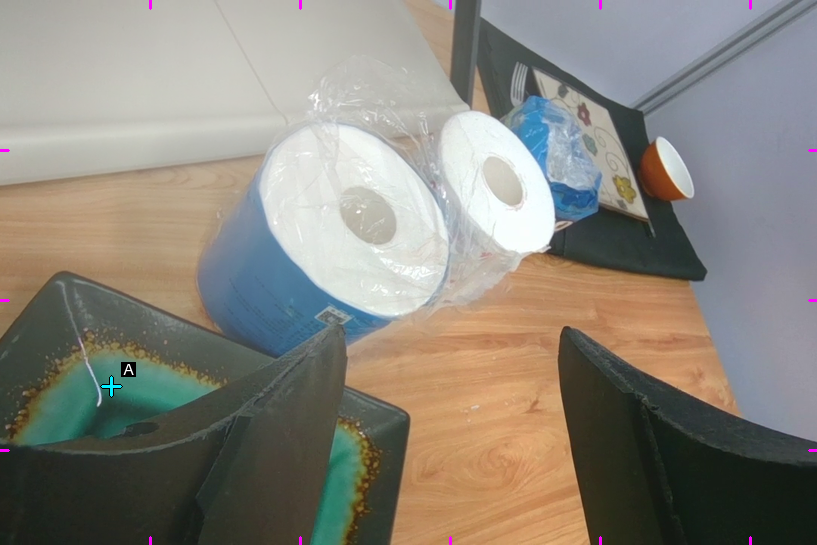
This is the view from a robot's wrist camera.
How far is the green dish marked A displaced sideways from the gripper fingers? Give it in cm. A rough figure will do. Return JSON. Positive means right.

{"right_cm": -16}

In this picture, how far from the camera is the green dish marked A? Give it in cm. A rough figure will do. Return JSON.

{"answer_cm": 23}

